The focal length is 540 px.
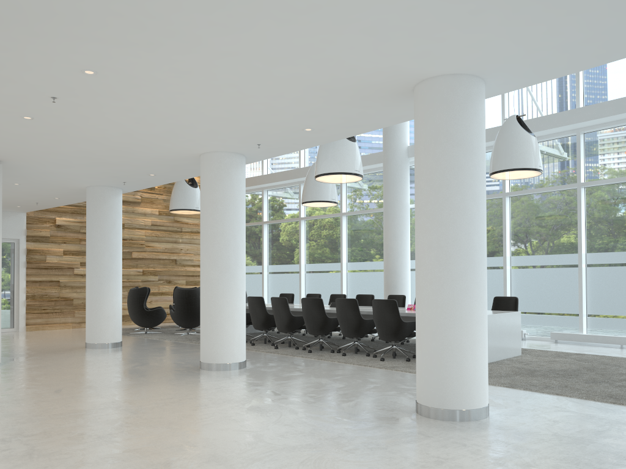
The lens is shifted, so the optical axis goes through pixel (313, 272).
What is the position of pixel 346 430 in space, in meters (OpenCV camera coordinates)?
(0.28, 1.32, 4.50)

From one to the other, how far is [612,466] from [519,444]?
66cm

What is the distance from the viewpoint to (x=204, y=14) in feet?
12.3

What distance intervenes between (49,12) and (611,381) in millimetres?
6865

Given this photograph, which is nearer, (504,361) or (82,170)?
(504,361)

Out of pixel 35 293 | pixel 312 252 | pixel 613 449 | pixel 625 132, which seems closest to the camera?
pixel 613 449

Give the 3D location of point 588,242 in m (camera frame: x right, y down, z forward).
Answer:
(5.49, -0.60, 10.81)

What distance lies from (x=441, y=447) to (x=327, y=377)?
121 inches

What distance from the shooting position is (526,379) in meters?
6.77

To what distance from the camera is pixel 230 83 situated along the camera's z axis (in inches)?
199

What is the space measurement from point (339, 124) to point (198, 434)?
3.86 m

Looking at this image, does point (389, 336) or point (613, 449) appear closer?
point (613, 449)

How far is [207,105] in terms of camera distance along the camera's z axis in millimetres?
5686

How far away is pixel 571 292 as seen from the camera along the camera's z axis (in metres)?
11.0

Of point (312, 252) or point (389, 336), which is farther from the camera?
point (312, 252)

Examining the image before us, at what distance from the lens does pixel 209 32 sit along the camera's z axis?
4036 millimetres

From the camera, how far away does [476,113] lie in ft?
16.1

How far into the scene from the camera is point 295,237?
54.6 feet

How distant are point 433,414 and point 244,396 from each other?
6.86 feet

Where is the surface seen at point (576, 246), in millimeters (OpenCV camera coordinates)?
(5331, -519, 10982)

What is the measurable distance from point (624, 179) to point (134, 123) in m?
8.82

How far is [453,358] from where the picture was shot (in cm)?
481

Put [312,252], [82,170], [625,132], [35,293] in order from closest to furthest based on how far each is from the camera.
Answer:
[82,170] < [625,132] < [35,293] < [312,252]
